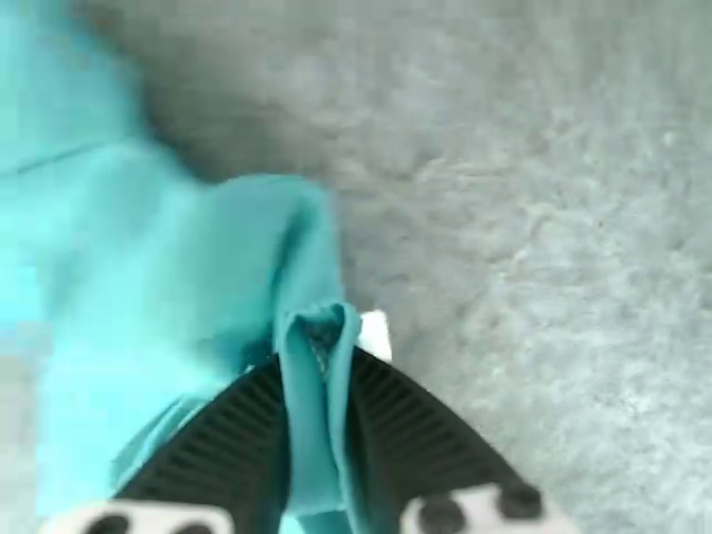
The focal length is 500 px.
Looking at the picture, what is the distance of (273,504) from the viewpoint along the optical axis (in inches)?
3.66

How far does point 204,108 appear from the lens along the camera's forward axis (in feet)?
0.47

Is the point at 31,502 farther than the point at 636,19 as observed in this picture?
Yes

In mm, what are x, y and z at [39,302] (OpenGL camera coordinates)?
(-85, -9, -137)

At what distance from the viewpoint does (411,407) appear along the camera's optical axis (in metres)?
0.10

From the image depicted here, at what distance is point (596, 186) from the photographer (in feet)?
0.49

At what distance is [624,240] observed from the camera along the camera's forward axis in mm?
157

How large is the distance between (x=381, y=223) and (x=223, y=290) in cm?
5.4

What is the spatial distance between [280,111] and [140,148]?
0.04m

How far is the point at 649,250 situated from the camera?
15.9cm

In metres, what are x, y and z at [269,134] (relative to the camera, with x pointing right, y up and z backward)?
(-0.024, 0.039, -0.145)

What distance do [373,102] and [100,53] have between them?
2.82 inches

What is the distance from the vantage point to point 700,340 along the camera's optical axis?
17.2 centimetres

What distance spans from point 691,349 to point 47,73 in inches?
8.29

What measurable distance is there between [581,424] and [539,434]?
0.02 metres

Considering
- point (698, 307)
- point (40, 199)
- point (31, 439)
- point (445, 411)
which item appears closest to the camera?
point (445, 411)

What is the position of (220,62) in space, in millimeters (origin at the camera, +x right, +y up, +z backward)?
(-36, 55, -137)

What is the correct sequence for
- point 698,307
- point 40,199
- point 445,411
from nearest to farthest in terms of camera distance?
point 445,411 < point 40,199 < point 698,307

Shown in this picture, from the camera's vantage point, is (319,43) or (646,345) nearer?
(319,43)

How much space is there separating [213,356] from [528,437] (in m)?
0.12

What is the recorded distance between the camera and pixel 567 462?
0.19 metres

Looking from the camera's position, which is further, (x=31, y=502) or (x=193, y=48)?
(x=31, y=502)

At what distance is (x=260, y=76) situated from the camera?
138 mm
